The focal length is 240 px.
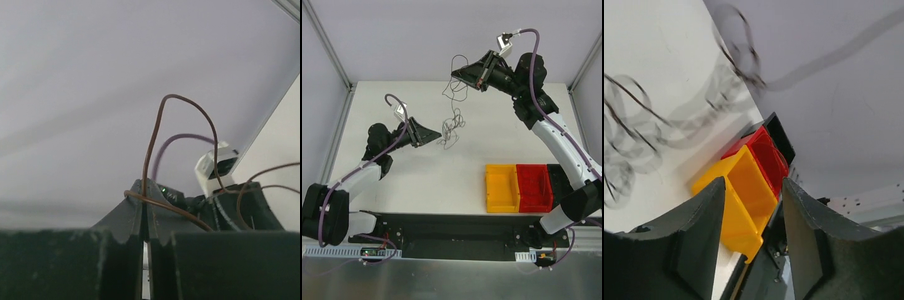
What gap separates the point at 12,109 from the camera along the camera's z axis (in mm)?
653

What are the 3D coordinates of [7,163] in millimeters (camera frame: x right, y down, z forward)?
(-418, 41, 707)

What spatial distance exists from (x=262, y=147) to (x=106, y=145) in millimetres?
464

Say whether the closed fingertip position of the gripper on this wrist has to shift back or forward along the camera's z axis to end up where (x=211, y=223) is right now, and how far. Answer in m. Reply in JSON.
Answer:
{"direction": "forward", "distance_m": 0.197}

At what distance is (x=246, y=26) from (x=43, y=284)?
81.1 centimetres

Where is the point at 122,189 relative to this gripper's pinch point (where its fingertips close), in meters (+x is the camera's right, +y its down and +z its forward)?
(-0.090, 0.111, 0.665)

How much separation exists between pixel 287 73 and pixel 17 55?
0.784 metres

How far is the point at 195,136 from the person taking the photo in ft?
2.601

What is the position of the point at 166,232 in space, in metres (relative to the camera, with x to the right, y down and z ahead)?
(0.005, 0.024, 0.070)

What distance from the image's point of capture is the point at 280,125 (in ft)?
2.256

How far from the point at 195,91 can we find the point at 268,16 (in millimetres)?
289

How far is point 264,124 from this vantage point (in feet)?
2.523

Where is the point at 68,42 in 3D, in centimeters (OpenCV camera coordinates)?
(-20.8, -27.5, 62.0)

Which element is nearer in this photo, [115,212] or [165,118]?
[115,212]

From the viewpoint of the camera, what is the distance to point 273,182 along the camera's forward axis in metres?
0.627

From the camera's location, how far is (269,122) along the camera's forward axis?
2.393 ft

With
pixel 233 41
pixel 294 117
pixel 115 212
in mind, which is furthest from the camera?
pixel 233 41

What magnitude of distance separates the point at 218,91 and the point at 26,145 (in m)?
0.592

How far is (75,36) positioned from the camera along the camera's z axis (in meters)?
0.618

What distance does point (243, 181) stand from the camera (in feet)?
2.380

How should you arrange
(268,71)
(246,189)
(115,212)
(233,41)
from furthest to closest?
(268,71)
(233,41)
(246,189)
(115,212)

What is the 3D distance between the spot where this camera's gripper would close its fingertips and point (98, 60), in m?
0.580

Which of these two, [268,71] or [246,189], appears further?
[268,71]

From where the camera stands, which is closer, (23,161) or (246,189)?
(246,189)

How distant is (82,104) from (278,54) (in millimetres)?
606

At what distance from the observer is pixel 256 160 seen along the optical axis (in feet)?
2.333

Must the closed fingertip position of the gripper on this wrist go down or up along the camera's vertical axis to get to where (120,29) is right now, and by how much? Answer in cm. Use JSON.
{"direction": "up", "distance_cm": 33.2}
